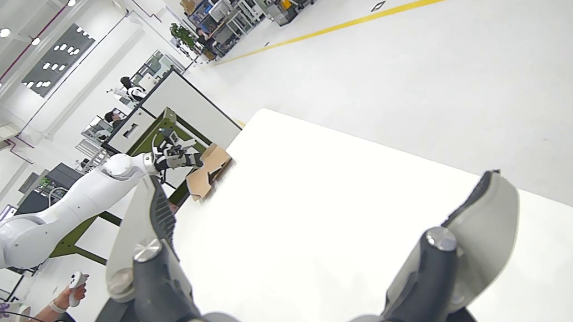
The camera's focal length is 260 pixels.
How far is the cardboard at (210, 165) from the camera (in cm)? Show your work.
True size ≈ 16.1 cm
Opposite edges: (191, 195), (222, 148)
Size in pixels = √((222 − 191)² + (195 − 148)²) = 56 px
Distance from the camera = focal length × true size ÷ size in pixels = 260 × 16.1 ÷ 56 = 74.8 cm
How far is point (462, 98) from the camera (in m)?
1.144
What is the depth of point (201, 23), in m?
4.609
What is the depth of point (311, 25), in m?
3.160
